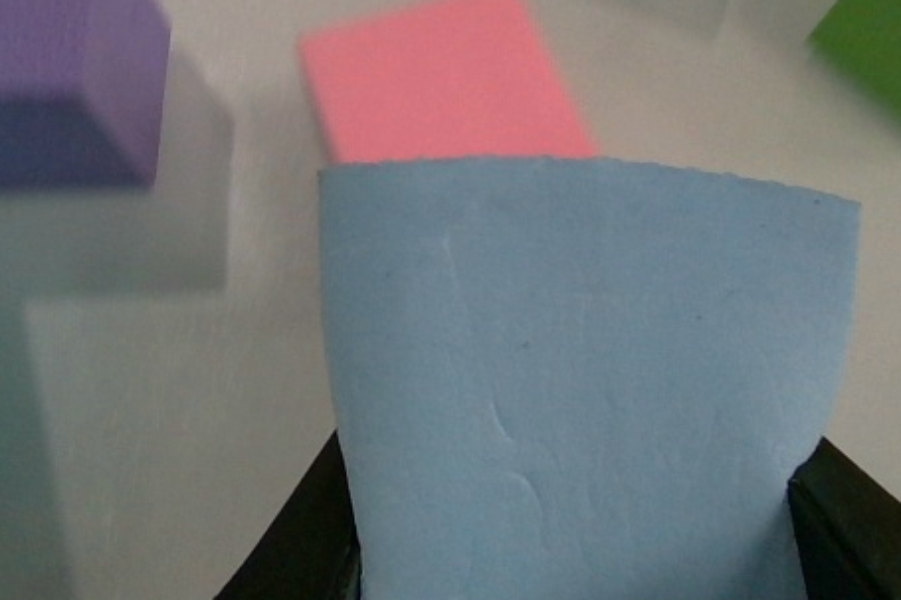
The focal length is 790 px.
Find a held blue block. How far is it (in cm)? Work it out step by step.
Location: (573, 395)
Endpoints: (335, 409), (830, 409)
Apparent size = 830 - 335 = 495 px
Real size ≈ 4.9 cm
Distance = focal length × real size / apparent size = 790 × 4.9 / 495 = 7.8 cm
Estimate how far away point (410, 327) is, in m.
0.07
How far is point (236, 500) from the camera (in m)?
0.21
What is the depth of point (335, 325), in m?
0.08
